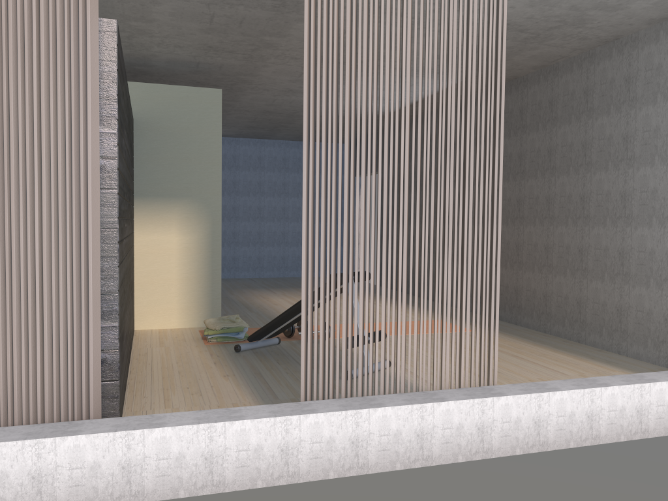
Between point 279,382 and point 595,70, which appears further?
point 595,70

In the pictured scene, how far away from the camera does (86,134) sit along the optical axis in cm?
249

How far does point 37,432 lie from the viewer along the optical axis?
234 cm

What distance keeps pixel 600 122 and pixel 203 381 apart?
4.13 meters

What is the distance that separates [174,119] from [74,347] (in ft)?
12.8

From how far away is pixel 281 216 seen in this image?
11698mm

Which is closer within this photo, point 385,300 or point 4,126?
point 4,126

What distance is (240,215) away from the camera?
37.6 feet

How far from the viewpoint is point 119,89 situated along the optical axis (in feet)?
10.3

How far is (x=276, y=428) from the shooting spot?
2.57 m

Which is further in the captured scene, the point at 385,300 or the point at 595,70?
the point at 595,70

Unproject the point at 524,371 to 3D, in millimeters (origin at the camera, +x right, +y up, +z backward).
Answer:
(1463, -931, -4451)

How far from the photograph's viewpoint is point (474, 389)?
3.03m

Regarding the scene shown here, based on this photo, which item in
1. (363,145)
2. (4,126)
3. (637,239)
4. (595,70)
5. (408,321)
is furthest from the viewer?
(408,321)

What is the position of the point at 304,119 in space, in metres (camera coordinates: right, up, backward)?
(-0.14, 0.62, -2.75)

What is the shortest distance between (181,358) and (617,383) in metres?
3.22

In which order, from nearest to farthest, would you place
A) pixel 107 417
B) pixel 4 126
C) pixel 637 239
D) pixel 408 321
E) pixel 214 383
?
pixel 4 126 < pixel 107 417 < pixel 214 383 < pixel 637 239 < pixel 408 321

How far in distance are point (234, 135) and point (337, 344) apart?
8.81 metres

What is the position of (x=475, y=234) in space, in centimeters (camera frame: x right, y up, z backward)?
(75, 8, -306)

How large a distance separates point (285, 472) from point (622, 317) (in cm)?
370

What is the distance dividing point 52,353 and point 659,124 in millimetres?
4650

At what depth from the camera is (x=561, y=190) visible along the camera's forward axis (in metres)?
5.78

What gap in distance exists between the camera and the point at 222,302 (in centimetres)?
804
